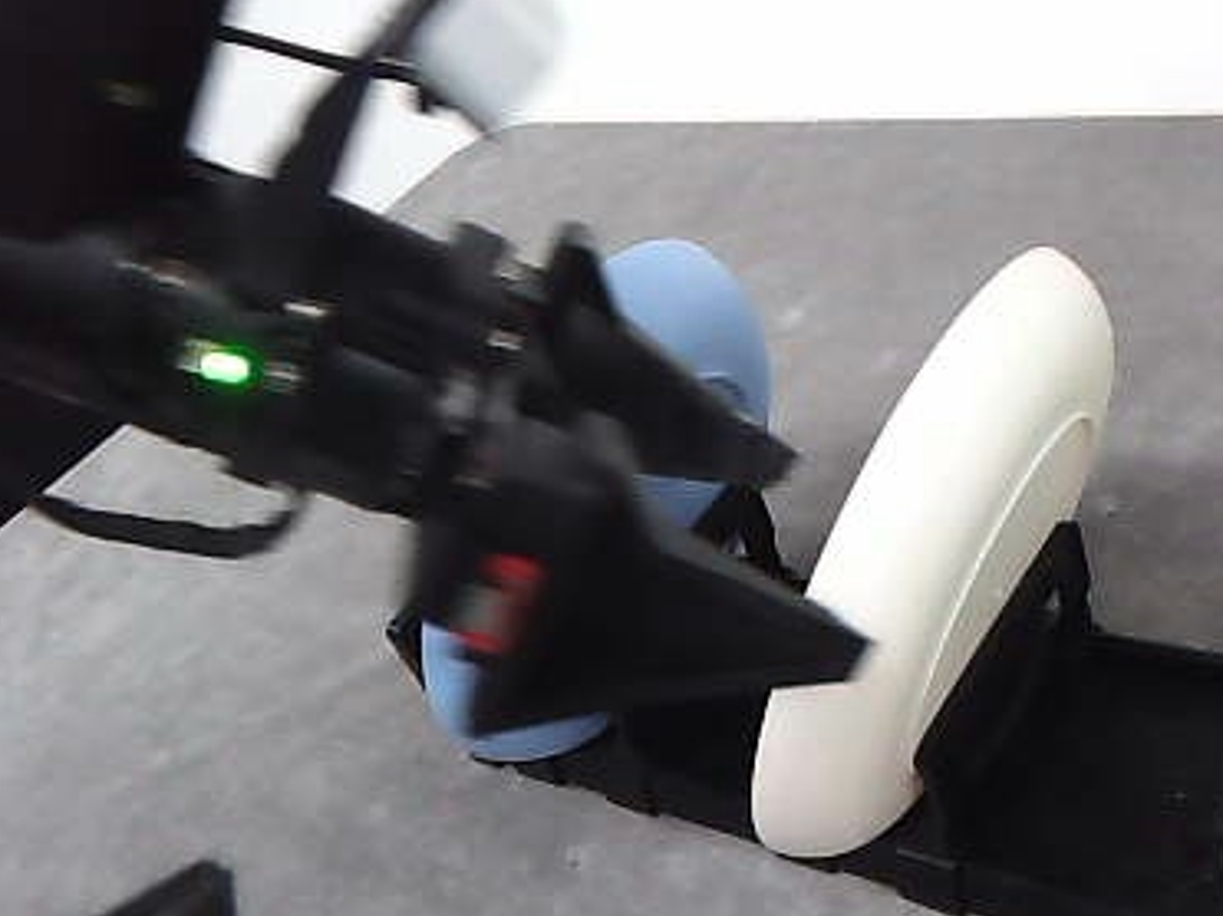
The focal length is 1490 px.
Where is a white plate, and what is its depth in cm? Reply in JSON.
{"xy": [960, 538], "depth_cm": 37.0}
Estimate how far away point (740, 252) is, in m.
0.85
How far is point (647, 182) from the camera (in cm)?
96.7
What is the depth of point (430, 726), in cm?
63.8
